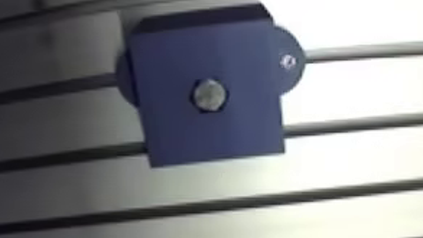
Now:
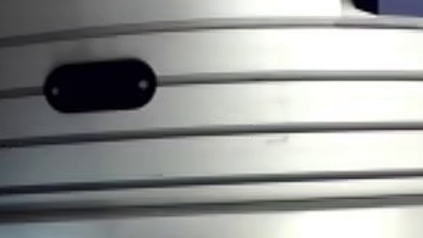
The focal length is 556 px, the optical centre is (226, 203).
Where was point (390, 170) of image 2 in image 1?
out of view
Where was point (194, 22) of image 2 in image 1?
out of view
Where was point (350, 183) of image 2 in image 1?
out of view
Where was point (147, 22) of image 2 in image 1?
out of view
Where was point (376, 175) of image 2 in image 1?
out of view
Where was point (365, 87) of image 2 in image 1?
[195, 221]
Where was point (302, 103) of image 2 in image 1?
out of view
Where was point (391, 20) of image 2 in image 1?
hidden
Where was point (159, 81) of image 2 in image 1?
out of view
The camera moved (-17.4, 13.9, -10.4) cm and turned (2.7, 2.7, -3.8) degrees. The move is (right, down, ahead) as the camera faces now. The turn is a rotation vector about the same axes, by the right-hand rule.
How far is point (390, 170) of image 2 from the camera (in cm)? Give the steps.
In image 1: out of view, so can't triangulate
Depth ≈ 54.1 cm
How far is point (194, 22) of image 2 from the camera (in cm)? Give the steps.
In image 1: out of view, so can't triangulate
Depth ≈ 47.8 cm
